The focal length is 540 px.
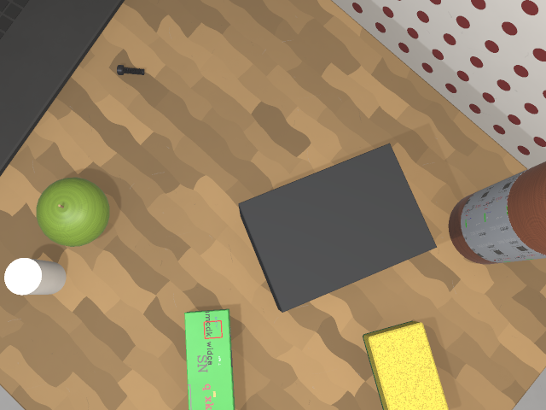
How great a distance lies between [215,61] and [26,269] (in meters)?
0.33

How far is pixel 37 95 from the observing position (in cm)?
65.7

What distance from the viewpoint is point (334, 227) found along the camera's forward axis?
21.89 inches

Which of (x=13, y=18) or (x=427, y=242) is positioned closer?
(x=427, y=242)

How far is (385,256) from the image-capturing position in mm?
553

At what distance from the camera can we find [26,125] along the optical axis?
2.135ft

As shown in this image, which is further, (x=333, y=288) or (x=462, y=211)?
(x=462, y=211)

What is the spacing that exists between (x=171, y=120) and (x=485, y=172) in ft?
1.30

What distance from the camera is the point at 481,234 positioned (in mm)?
574

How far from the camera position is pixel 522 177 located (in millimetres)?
501

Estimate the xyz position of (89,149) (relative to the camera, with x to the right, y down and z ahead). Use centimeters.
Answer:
(-22.4, -6.7, 66.1)

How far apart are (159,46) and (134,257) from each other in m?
0.27

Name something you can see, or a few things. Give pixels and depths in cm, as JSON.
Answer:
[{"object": "box", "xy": [335, 227], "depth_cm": 55.6}, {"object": "bolt", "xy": [129, 70], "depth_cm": 66.9}, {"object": "cylinder", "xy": [34, 277], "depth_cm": 56.2}, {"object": "sponge", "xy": [404, 368], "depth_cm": 60.0}]

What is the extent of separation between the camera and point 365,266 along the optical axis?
0.55 meters

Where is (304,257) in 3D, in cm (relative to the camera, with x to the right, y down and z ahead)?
(3.2, 5.3, 55.0)

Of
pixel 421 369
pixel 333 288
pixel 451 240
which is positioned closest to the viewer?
pixel 333 288

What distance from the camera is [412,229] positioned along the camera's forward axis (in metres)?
0.56

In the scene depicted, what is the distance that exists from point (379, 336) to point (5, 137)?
49.5 centimetres
